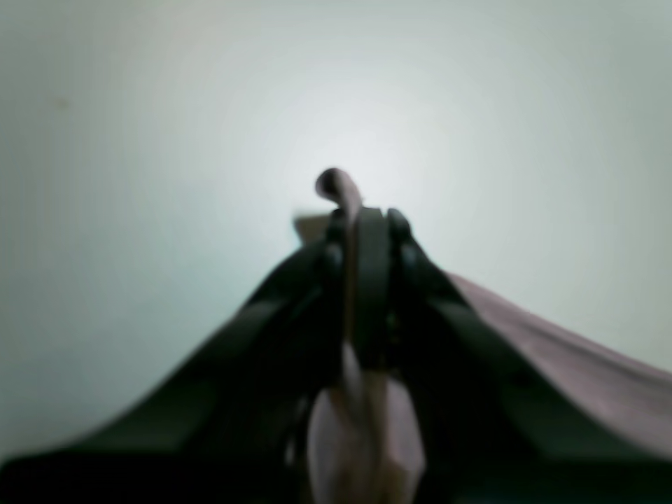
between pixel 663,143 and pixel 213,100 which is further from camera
Pixel 663,143
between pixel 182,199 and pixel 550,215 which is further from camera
Pixel 550,215
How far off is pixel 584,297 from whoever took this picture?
Around 13.9 centimetres
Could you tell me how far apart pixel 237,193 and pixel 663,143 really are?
Around 19.0 centimetres
